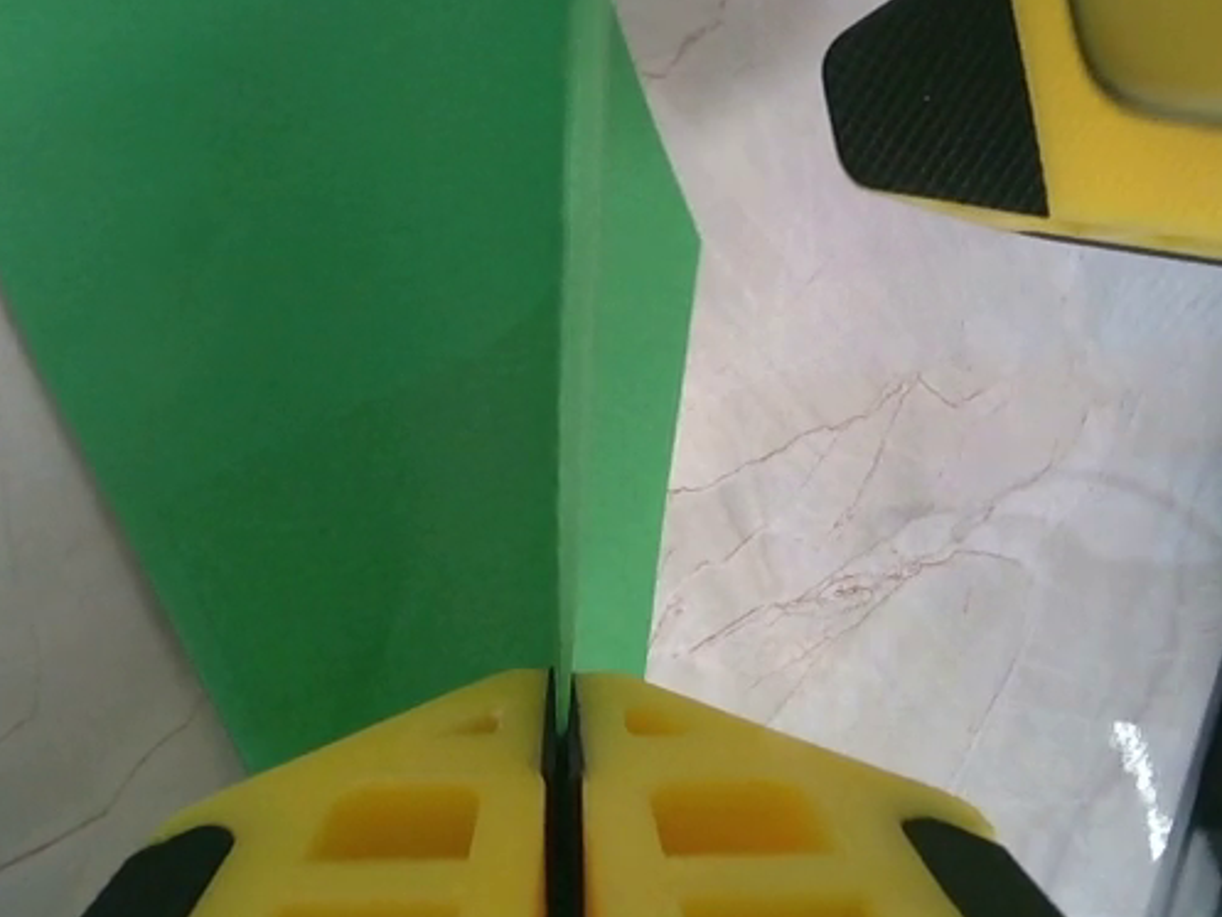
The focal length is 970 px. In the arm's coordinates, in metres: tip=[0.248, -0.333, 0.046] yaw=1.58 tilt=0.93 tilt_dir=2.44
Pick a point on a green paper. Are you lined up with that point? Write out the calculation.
Green paper: at (254, 45)
Where the gripper would land if lowered vertically: (403, 691)
Gap right in the picture ≈ -0.024 m
Gap up in the picture ≈ 0.073 m
Picture right, in the arm's axes = (cos(yaw), sin(yaw)) = (cos(1.58), sin(1.58)) = (-0.009, 1.000)
Picture up, in the arm's axes = (-sin(yaw), cos(yaw)) = (-1.000, -0.009)
Move = gap right * picture right + gap up * picture up = -0.024 * (-0.009, 1.000) + 0.073 * (-1.000, -0.009) = (-0.073, -0.025) m
Target = tip + move = (0.248, -0.333) + (-0.073, -0.025) = (0.175, -0.358) m
Distance to move = sqrt((-0.073)^2 + (-0.025)^2) = 0.077 m
Lined up (within 0.02 m)? 0.077 >= 0.02, so no
